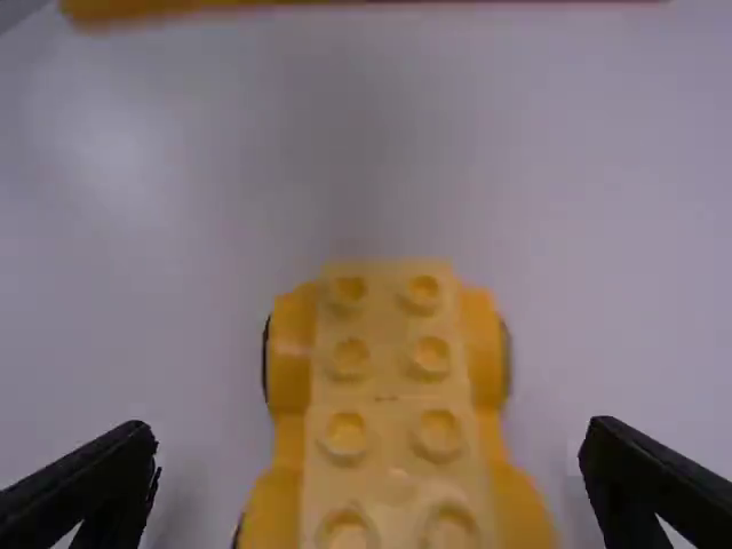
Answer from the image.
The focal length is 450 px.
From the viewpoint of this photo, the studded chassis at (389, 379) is 91 mm away.
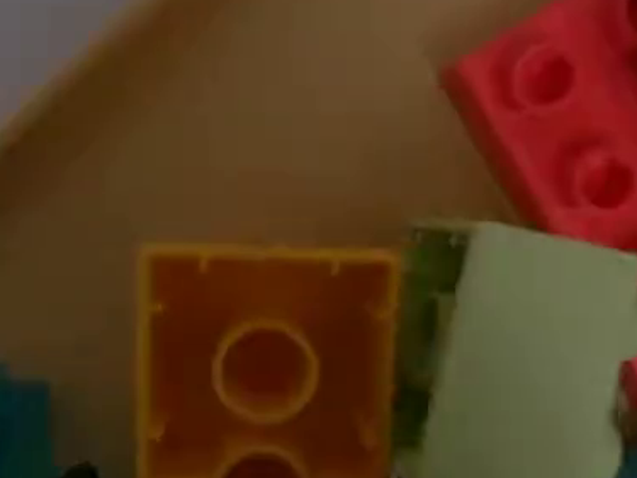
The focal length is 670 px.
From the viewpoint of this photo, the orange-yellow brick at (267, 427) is 80 mm away.
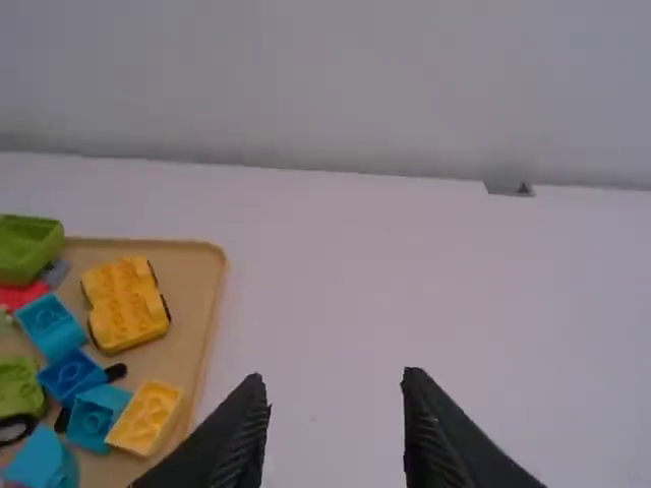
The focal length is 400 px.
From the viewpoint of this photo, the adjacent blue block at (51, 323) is 325 mm away.
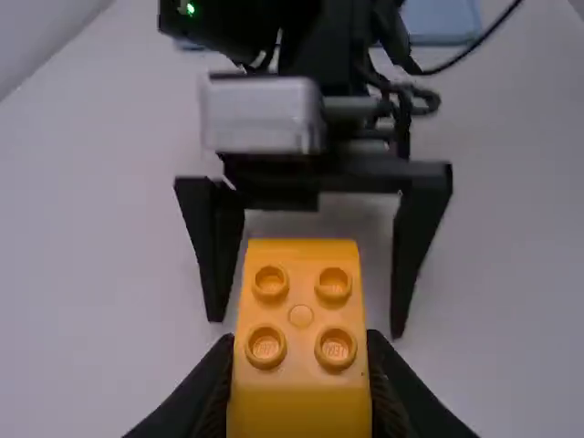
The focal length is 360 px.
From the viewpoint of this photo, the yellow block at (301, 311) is 88 mm away.
